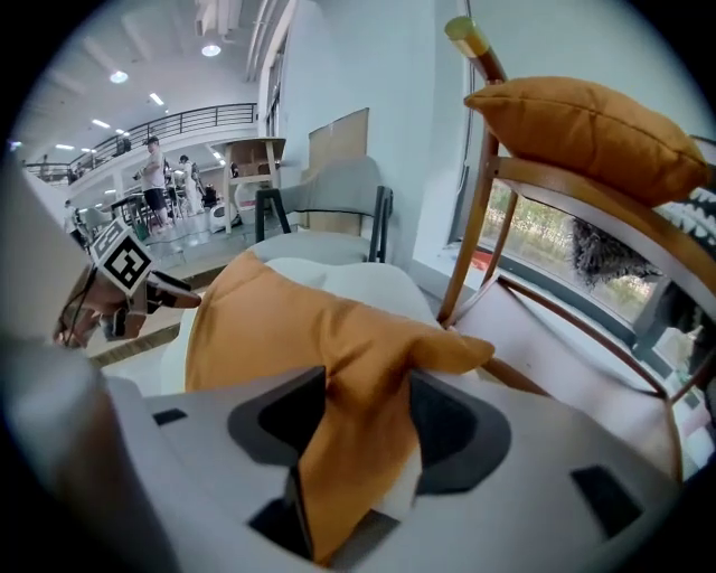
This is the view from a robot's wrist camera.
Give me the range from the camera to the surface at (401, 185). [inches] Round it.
About 22 inches.

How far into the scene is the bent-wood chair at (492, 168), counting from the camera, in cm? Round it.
About 13 centimetres.

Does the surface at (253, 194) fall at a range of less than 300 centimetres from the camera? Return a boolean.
True

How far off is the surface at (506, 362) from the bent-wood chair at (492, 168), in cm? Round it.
About 25 centimetres.

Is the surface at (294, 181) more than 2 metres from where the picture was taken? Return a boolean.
False

